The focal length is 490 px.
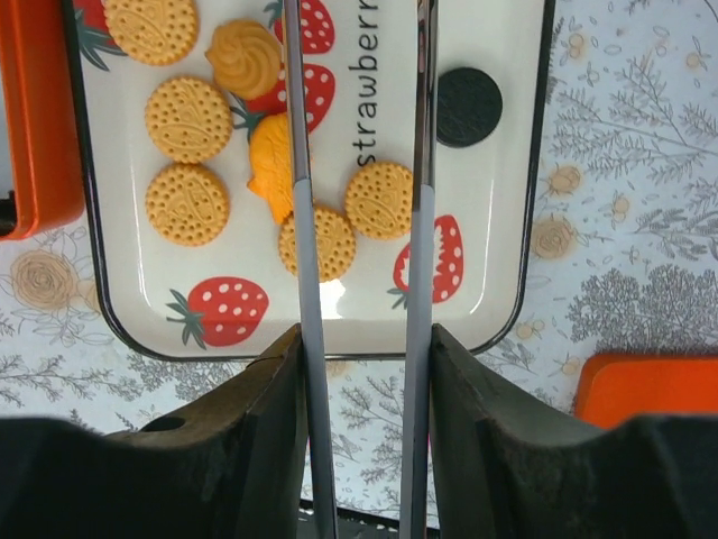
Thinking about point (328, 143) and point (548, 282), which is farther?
point (548, 282)

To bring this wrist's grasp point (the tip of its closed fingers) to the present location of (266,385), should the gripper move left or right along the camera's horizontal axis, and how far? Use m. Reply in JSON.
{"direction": "left", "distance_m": 0.021}

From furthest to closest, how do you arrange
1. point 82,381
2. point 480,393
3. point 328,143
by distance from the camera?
point 82,381 → point 328,143 → point 480,393

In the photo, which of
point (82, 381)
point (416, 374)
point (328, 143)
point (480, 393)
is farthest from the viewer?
point (82, 381)

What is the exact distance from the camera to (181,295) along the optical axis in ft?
1.03

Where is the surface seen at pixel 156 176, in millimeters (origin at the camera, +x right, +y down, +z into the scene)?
(-118, -54, 285)

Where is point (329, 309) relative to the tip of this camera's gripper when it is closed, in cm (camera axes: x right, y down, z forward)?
(-2.2, 0.6, 17.0)

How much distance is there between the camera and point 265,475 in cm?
8.0

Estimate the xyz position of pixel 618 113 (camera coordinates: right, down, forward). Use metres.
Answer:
(0.165, -0.099, 0.303)

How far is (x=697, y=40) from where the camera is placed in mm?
295

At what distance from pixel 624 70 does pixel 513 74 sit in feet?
0.24

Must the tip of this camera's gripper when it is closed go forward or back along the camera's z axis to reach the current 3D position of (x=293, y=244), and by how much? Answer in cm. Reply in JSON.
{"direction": "forward", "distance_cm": 14.9}

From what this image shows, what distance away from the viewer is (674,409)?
0.35 m

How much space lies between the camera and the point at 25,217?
0.797 ft

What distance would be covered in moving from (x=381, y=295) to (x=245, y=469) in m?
0.26

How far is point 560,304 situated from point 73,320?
327 millimetres

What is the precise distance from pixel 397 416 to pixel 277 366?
261 mm

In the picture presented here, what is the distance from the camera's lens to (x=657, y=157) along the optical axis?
312mm

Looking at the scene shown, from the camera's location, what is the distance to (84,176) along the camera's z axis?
0.28 meters

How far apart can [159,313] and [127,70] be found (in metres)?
0.15

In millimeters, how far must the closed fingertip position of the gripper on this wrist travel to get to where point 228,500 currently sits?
91

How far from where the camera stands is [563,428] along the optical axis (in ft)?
0.23

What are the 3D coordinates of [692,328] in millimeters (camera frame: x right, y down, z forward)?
(245, 43, 346)

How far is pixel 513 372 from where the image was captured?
0.35 meters

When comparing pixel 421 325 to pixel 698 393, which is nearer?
pixel 421 325

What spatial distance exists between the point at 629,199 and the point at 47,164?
34.8 centimetres

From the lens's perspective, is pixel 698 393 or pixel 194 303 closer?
pixel 194 303
